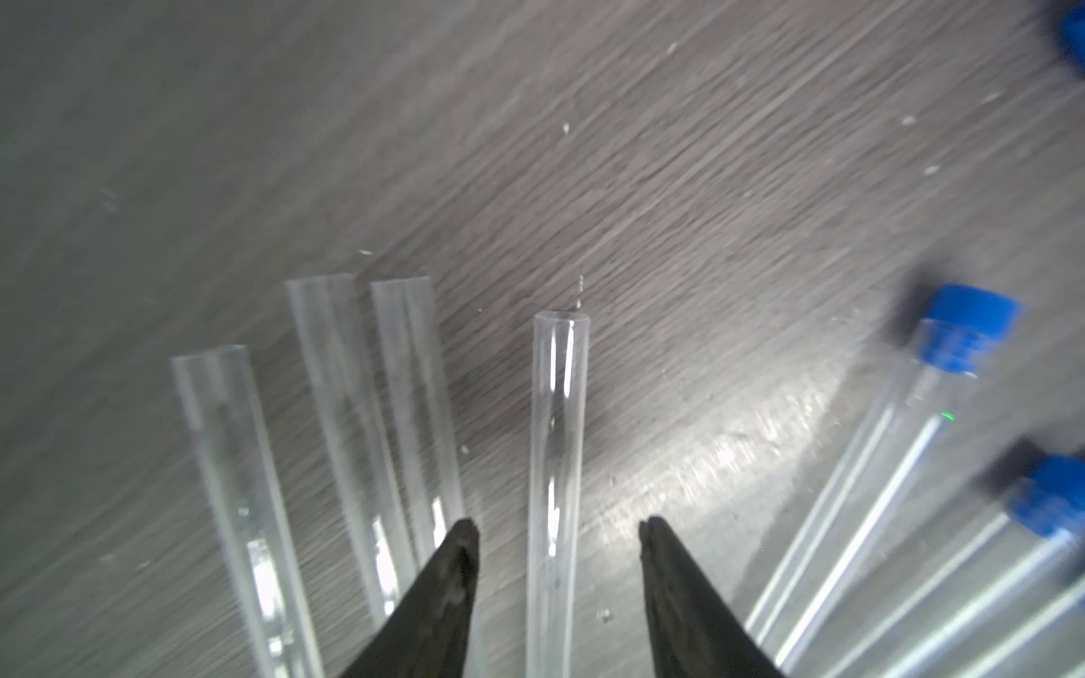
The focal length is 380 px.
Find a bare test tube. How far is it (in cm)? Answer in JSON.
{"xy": [322, 298], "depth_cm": 11.4}
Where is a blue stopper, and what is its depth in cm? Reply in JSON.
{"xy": [970, 318], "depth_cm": 9.8}
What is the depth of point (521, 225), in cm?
10.9
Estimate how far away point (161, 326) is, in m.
0.116
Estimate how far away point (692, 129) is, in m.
0.104
